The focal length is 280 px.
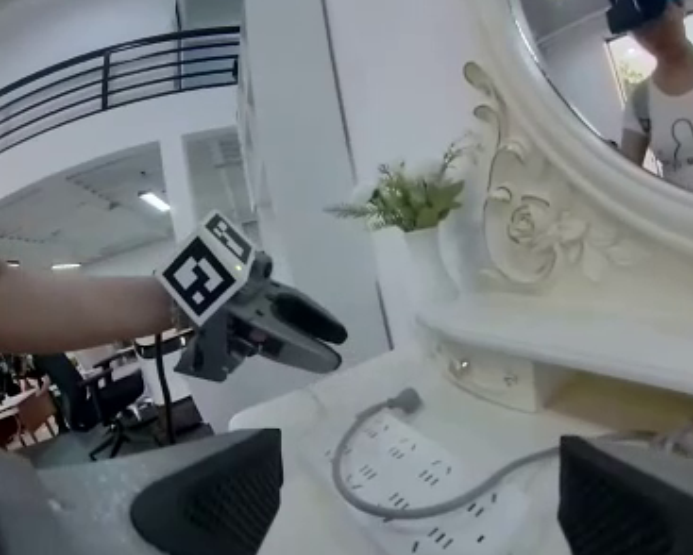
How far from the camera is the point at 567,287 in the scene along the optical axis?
0.27m

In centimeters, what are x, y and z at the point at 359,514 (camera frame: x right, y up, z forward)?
(0.1, -18.9, 18.9)

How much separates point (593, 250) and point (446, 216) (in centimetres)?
23.9

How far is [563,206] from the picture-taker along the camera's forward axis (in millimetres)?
253

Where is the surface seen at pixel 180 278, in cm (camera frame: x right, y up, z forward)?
(-15.0, 0.0, 25.2)

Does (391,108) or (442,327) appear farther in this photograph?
(391,108)

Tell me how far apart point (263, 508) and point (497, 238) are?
0.39 meters

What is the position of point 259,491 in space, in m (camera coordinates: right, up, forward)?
(-0.027, -0.059, 0.070)

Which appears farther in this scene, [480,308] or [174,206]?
[174,206]

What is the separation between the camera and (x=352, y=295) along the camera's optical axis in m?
0.87

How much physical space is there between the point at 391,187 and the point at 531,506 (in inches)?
17.21

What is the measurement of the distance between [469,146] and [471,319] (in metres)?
0.27

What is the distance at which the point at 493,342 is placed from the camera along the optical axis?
0.781 feet

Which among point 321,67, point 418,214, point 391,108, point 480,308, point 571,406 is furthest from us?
point 321,67

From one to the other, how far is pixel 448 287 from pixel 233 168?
3356mm

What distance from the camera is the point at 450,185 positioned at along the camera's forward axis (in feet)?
1.35

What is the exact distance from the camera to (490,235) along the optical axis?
365 mm

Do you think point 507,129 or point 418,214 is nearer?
point 507,129

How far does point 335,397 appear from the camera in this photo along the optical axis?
0.40 meters

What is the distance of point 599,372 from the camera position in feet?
0.48

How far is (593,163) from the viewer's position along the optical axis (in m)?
0.20

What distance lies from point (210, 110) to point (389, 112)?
3.03 metres

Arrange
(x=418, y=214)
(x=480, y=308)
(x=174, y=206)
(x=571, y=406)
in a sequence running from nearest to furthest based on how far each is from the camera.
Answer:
(x=571, y=406) → (x=480, y=308) → (x=418, y=214) → (x=174, y=206)
